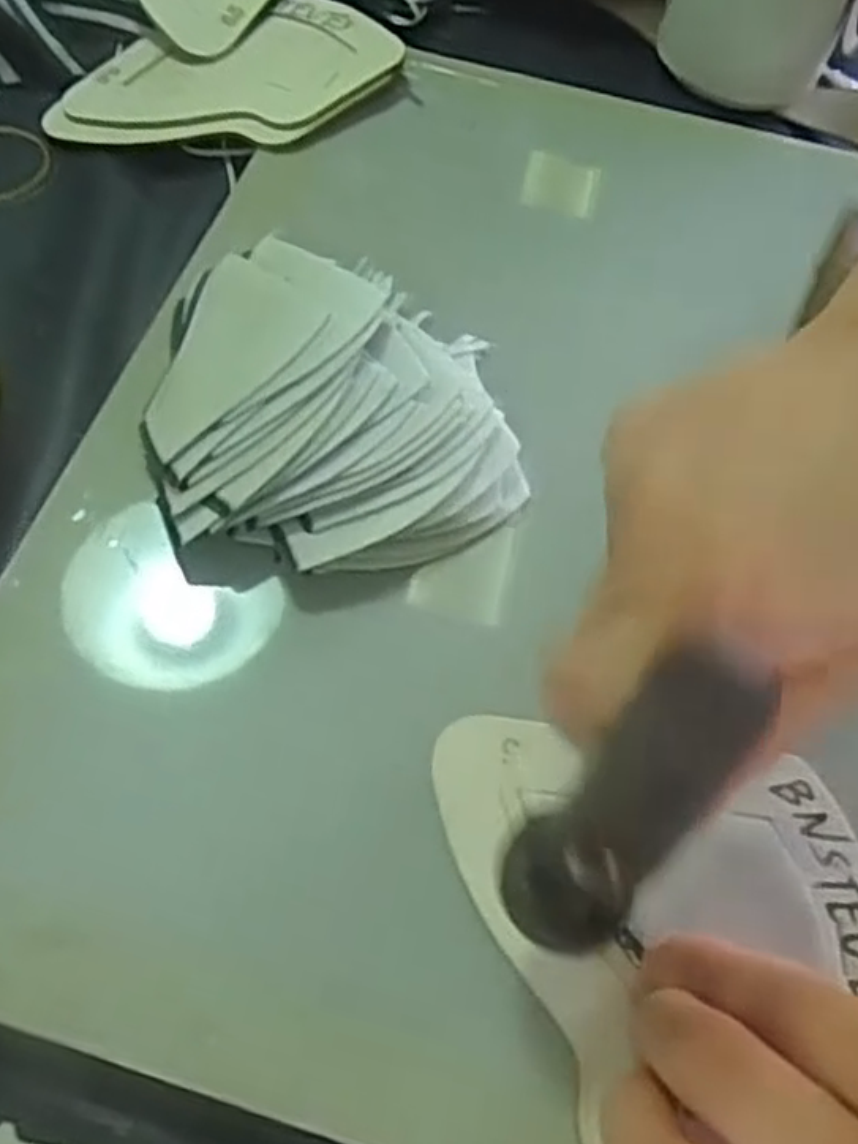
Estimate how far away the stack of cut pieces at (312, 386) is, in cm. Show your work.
Opposite edges: (144, 442), (519, 442)
Actual size ≈ 12.3 cm
Size in pixels = 519 - 144 = 375 px
Focal length ≈ 1020 px
Distance = focal length · actual size / size in pixels = 1020 · 12.3 / 375 = 33.5 cm
